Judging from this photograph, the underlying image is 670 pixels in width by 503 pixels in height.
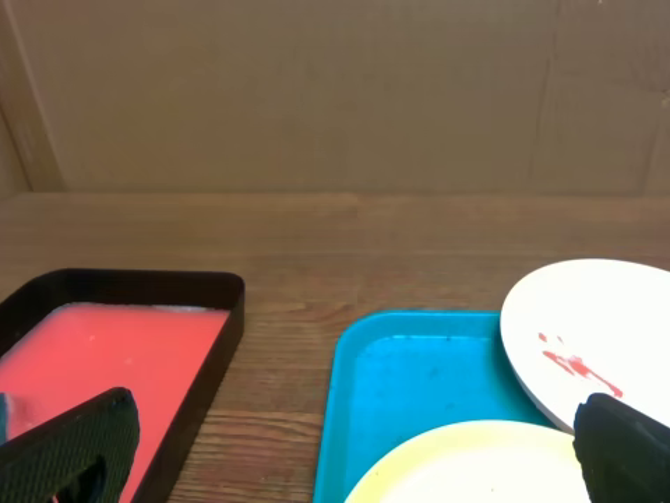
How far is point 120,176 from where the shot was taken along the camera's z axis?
688 mm

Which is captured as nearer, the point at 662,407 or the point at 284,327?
the point at 662,407

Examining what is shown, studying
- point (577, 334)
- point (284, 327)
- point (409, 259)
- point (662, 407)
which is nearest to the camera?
point (662, 407)

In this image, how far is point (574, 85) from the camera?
0.524m

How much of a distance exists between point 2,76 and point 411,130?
1.849ft

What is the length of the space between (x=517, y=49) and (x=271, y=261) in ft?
1.224

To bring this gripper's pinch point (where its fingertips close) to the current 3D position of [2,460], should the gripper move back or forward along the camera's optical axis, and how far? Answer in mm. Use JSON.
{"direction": "back", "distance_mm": 30}

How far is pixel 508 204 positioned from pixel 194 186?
440 mm

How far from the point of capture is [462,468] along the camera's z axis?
24.7 centimetres

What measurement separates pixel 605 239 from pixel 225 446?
16.96 inches

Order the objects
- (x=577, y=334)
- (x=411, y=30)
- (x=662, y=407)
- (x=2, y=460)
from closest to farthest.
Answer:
(x=2, y=460) → (x=662, y=407) → (x=577, y=334) → (x=411, y=30)

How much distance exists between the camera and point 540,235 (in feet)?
1.609

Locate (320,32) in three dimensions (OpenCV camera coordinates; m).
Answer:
(-0.017, -0.261, 0.542)

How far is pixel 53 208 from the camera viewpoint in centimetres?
63.8

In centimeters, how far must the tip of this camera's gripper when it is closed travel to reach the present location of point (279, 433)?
21.4

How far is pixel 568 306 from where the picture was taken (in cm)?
34.6

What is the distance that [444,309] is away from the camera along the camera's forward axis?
390mm

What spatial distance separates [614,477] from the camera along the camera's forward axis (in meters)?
0.080

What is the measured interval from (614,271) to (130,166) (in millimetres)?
632

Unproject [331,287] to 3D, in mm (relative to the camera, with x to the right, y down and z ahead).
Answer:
(-3, 34, 430)

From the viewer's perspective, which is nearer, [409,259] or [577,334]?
[577,334]

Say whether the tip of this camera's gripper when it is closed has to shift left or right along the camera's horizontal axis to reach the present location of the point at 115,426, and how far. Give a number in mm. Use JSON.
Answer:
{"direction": "left", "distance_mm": 46}

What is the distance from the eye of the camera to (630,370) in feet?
0.981

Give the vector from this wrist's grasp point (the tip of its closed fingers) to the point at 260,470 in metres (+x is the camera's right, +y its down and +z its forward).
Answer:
(-0.048, 0.094, 0.172)

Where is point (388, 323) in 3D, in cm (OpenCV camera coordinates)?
(4.3, 5.7, 35.8)

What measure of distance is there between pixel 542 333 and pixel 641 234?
255 millimetres

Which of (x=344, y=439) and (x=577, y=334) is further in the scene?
(x=577, y=334)
